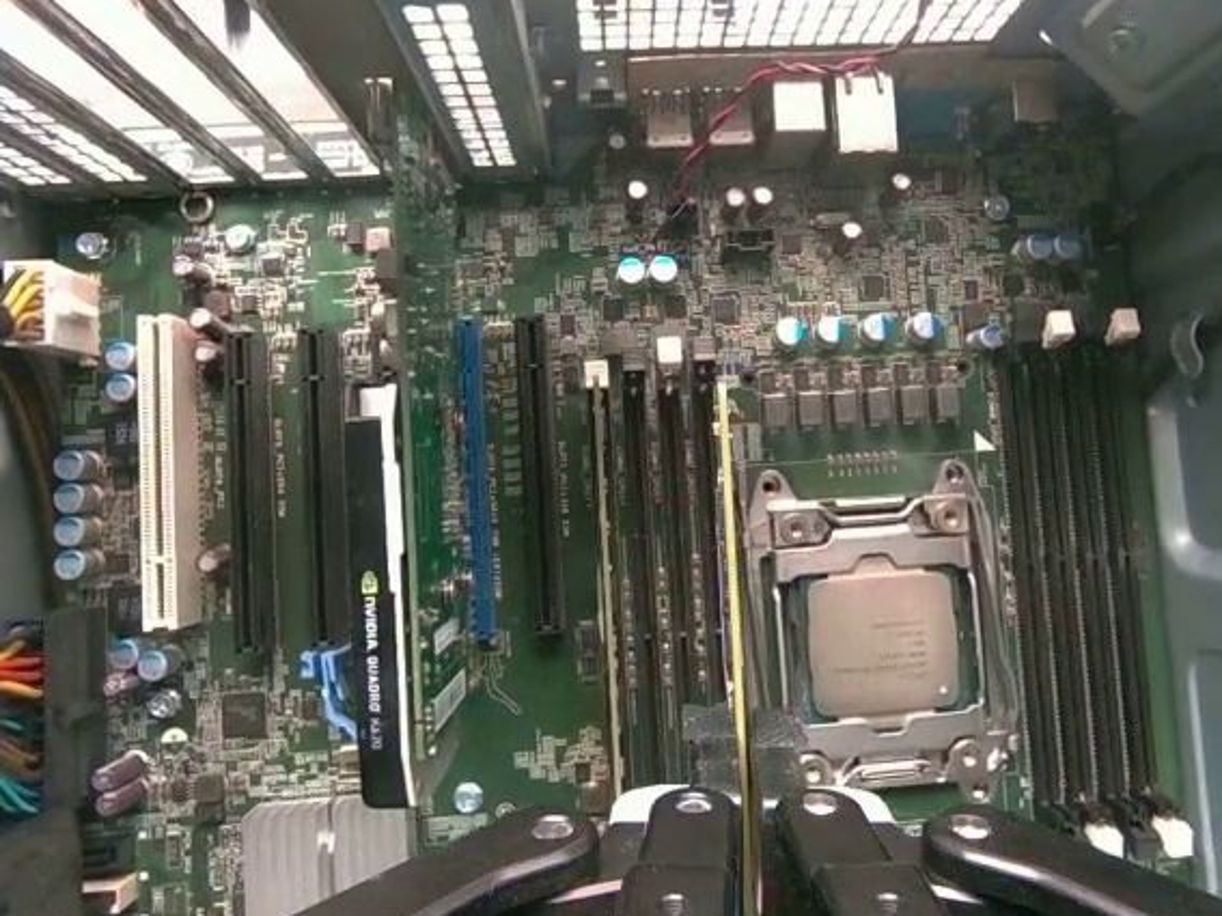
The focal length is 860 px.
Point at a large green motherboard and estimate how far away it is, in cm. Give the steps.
Position in the image: (557, 623)
Edges: (104, 555), (1131, 439)
Apparent size = √((1131 − 104)² + (555 − 439)²) = 1034 px
Real size ≈ 30.4 cm
Distance = focal length × real size / apparent size = 860 × 30.4 / 1034 = 25.3 cm
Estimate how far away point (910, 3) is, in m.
0.21
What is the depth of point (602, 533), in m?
0.24
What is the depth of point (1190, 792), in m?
0.25
